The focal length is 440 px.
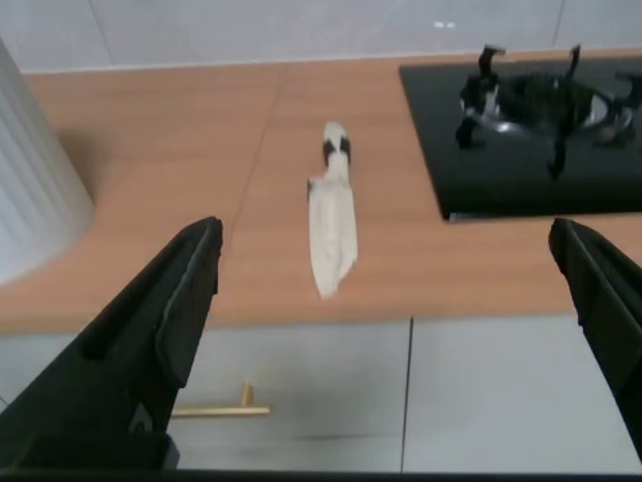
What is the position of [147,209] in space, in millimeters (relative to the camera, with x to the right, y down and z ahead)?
(-156, -29, 410)

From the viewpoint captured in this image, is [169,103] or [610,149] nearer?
[610,149]

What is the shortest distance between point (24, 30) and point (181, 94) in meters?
0.42

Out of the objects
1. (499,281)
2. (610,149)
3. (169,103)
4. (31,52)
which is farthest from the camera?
(31,52)

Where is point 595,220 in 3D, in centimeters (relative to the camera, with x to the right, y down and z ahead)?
(23.8, -1.8, 35.8)

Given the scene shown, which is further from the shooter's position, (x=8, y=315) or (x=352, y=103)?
(x=352, y=103)

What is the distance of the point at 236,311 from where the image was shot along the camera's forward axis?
33.8 cm

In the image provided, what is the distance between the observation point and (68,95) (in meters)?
0.63

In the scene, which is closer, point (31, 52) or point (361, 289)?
point (361, 289)

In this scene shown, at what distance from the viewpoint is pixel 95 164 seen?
48.0cm

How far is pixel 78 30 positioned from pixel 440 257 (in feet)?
2.60

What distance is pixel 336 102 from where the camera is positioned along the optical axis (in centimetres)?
55.2

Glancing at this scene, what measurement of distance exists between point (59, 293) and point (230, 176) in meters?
0.18

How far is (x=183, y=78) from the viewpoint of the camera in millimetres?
646

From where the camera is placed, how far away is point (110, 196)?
17.01 inches

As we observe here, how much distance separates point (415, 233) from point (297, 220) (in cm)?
10.1

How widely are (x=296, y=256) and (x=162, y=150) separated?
23.9 centimetres

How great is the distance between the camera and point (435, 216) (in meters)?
0.37

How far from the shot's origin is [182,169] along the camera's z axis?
0.46 metres

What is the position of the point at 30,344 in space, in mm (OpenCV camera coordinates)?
(-256, 92, 406)

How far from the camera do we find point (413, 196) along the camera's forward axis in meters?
0.39

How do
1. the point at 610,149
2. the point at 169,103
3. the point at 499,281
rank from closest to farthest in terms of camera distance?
the point at 499,281 < the point at 610,149 < the point at 169,103

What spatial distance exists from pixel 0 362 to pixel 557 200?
531mm
